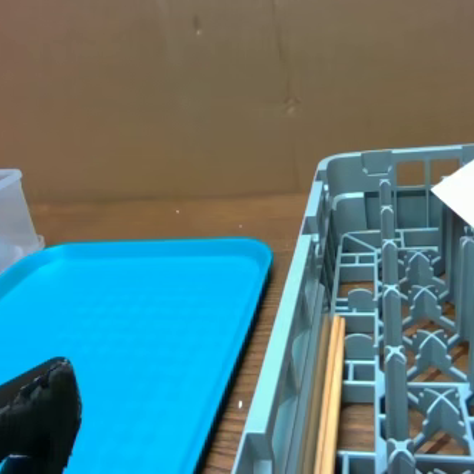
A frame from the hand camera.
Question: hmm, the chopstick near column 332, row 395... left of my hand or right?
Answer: right

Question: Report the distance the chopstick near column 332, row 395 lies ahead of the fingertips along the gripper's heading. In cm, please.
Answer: 14.3

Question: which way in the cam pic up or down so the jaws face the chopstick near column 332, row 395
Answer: down

